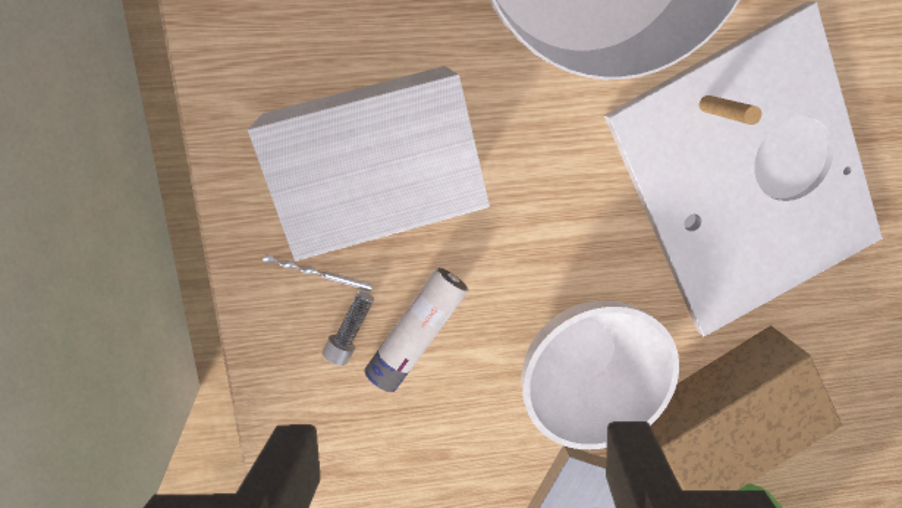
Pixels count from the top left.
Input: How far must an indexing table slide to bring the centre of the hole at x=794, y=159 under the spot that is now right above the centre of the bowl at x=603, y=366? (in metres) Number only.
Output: 0.16
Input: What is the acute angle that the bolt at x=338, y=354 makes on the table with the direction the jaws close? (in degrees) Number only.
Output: 61
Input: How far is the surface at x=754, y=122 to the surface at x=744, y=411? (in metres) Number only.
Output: 0.17
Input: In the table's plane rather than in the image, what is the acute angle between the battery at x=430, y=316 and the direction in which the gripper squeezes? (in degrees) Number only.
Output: 53
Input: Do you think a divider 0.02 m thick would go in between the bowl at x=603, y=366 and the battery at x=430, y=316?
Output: yes
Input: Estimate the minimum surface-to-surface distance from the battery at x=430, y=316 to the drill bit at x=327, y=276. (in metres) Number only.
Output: 0.02
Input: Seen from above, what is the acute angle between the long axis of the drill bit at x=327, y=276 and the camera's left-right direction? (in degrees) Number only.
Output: 21
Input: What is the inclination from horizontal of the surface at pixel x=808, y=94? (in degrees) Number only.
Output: 0
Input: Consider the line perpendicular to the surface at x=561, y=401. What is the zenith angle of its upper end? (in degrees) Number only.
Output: 47
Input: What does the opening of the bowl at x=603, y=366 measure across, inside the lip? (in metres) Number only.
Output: 0.08
